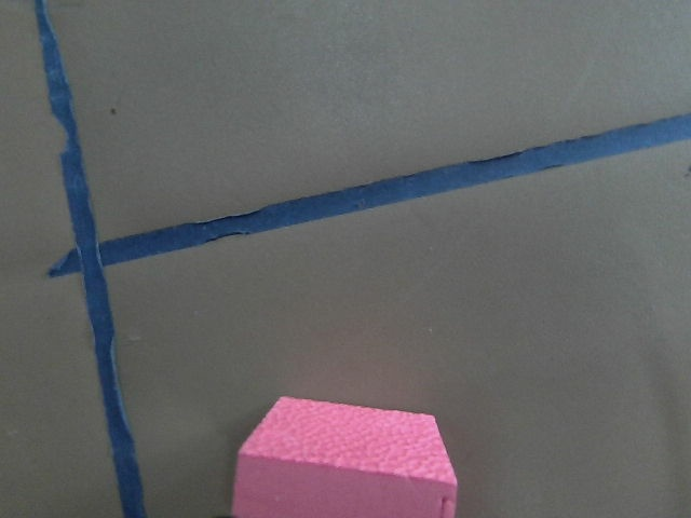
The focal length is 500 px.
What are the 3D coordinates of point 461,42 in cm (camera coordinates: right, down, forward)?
(4.7, -8.8, 20.5)

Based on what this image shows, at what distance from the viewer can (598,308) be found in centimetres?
19.7

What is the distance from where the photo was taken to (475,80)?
0.204 meters

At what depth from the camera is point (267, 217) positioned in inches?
8.04

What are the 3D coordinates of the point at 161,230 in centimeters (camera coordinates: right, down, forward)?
(-7.6, -1.1, 20.6)

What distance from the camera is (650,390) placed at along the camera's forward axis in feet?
0.638

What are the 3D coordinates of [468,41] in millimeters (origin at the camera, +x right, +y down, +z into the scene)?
(50, -89, 205)

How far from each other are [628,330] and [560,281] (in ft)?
0.107

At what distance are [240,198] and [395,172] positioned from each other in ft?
0.212

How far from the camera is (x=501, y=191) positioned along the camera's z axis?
20.1cm

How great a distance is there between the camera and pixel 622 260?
198 millimetres

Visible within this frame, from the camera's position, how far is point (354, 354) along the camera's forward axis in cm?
20.0

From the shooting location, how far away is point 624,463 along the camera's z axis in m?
0.193

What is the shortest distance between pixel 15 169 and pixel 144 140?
0.184 feet

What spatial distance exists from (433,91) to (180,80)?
0.105 metres

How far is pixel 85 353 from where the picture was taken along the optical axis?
0.204 metres

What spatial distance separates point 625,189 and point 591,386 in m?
0.080

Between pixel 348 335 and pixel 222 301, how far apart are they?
5.3 centimetres
